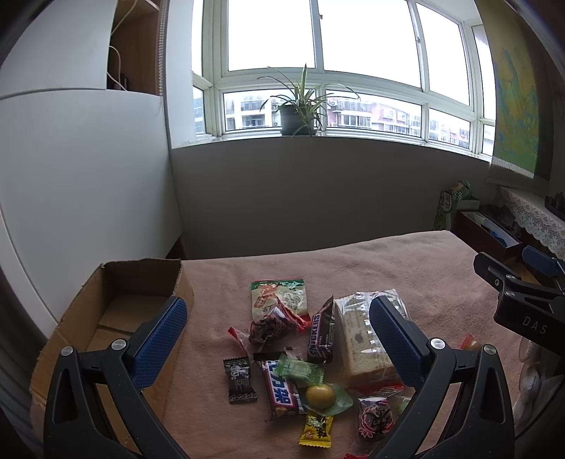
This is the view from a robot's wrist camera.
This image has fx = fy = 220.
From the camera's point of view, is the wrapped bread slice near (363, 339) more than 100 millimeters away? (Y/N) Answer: Y
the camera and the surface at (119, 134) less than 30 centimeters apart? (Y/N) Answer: N
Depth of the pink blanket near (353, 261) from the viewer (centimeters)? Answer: 35.4
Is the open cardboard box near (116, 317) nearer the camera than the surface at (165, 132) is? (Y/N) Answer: Y
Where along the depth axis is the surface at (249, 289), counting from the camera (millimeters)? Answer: 316
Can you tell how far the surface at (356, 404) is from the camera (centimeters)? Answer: 15.7
